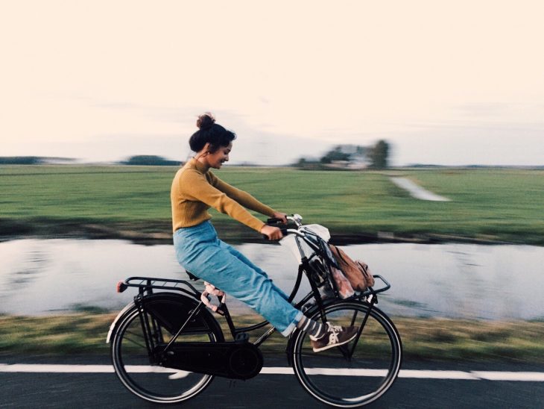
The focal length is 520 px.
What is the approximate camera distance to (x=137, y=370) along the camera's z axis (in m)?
3.32

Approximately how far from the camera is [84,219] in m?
11.6

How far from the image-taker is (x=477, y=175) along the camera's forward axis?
722 inches

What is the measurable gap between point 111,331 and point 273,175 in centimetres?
1713

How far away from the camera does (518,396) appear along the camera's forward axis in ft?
10.1

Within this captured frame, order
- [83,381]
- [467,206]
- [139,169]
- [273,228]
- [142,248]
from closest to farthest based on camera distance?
[273,228], [83,381], [142,248], [467,206], [139,169]

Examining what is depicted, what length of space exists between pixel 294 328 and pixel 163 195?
13454mm

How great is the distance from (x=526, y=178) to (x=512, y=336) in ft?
52.6

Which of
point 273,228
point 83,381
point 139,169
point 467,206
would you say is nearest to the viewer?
point 273,228

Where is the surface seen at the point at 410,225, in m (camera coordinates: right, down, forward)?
(2.84, 0.43, 10.59)

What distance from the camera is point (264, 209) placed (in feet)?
10.4

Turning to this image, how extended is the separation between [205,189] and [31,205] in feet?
39.5

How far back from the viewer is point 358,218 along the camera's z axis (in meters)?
11.4

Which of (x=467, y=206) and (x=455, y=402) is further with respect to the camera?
(x=467, y=206)

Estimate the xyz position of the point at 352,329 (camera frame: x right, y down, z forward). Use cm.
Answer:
(46, 72, 298)

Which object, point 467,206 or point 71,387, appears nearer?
point 71,387

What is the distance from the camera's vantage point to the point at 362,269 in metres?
2.95

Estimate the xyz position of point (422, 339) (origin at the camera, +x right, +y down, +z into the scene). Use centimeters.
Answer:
(113, 102, 389)

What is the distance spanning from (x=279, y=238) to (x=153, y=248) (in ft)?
20.7

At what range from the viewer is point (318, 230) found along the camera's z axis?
2.91 meters

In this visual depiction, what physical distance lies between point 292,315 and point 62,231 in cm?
906

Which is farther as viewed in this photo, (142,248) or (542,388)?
(142,248)

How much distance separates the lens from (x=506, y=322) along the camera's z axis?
14.7ft
